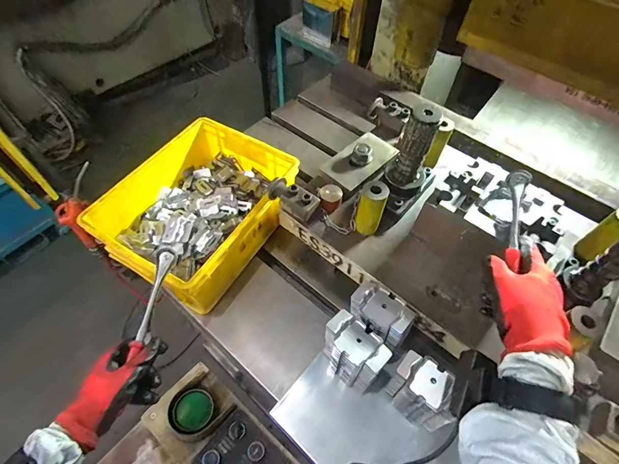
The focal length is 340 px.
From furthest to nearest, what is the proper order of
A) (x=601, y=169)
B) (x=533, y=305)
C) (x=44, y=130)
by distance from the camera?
(x=44, y=130)
(x=601, y=169)
(x=533, y=305)

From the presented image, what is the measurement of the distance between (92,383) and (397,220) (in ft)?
1.66

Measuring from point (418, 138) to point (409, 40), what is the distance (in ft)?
0.68

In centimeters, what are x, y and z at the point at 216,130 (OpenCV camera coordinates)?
(-20.7, -22.6, 76.3)

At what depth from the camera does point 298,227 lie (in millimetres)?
617

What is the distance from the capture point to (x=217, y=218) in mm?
657

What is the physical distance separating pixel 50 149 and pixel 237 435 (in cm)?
239.4

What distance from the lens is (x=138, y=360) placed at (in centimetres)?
43.8

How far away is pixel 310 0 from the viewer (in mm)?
1360

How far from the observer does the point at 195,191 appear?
73.8 cm

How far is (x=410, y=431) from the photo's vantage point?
1.763 ft

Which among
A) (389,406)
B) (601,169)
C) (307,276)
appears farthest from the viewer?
(601,169)

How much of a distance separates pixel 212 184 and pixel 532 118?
3.408 feet

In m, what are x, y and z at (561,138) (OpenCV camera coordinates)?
(0.795, -0.296, 1.083)

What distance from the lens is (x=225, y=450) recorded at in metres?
0.62

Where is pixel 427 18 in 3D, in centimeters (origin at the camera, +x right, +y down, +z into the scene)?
(10.5, -19.1, 30.7)

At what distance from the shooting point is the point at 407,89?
95.5 centimetres

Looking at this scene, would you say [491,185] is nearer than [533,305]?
No

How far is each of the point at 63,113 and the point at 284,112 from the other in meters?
1.99

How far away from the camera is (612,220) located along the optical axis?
52.6cm

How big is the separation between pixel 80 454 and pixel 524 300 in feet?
1.64

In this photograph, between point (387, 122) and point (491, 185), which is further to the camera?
point (387, 122)

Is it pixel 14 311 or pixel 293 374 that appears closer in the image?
pixel 293 374
